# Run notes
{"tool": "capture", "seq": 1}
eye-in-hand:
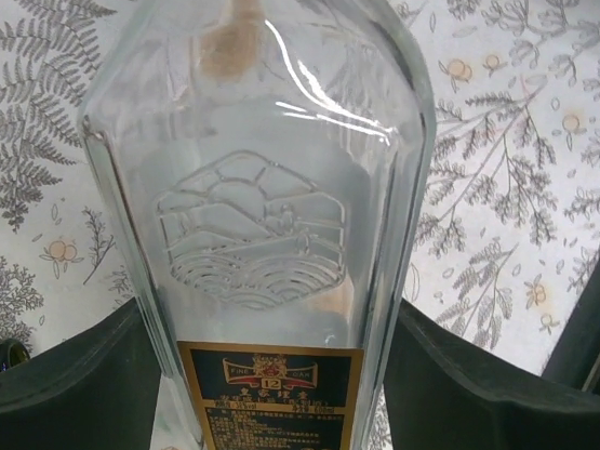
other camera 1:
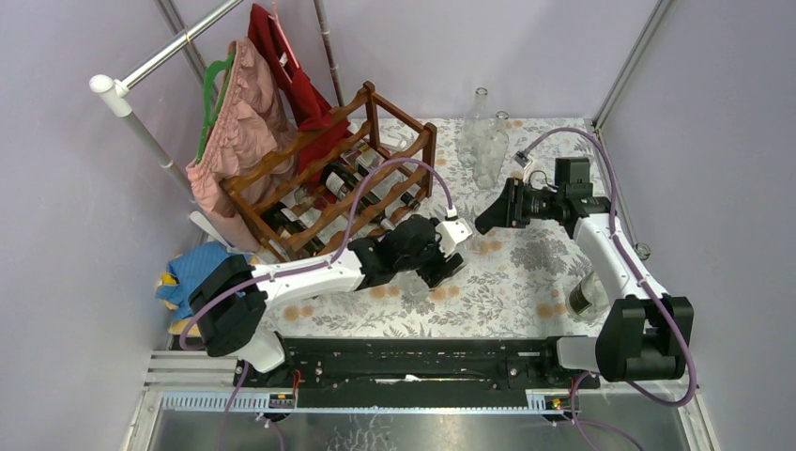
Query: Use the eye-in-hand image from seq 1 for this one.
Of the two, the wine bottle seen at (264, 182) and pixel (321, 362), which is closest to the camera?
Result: wine bottle seen at (264, 182)
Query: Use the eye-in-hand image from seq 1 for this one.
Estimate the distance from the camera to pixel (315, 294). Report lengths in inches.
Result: 3.6
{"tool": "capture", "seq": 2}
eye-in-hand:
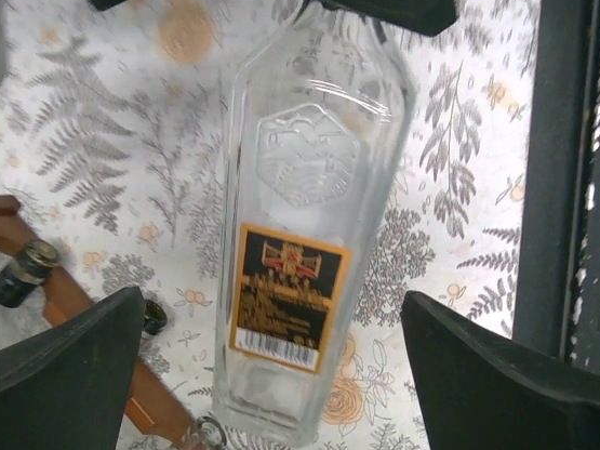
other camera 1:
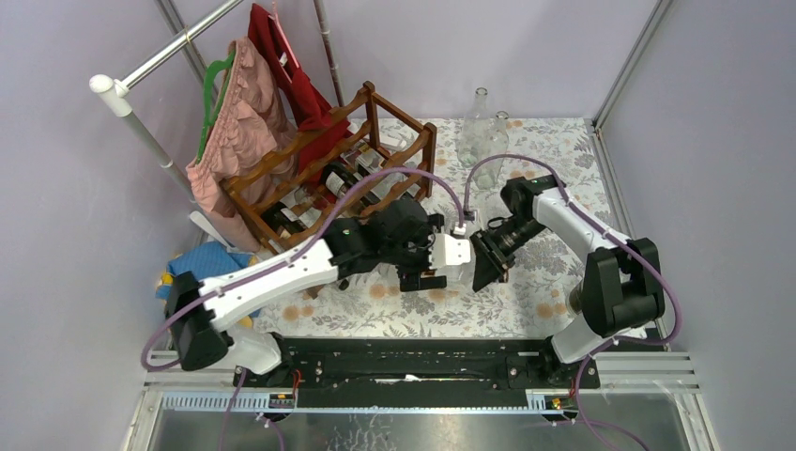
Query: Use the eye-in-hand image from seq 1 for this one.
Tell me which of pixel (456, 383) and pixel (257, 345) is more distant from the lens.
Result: pixel (257, 345)
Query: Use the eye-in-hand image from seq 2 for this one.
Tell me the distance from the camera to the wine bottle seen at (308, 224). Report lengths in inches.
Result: 7.1
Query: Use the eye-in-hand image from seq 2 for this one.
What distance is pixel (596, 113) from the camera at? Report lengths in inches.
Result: 11.2
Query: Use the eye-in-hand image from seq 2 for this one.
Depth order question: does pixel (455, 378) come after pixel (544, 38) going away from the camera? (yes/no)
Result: no
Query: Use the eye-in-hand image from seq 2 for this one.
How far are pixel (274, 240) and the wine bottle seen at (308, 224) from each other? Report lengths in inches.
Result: 0.7
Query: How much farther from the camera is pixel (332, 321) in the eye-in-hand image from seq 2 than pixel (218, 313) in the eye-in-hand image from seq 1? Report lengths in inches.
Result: 4.2
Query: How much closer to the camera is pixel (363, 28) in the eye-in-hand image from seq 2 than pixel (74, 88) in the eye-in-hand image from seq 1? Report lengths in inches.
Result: 4.4
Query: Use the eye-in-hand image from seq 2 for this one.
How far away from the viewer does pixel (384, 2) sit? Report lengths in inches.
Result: 5.9
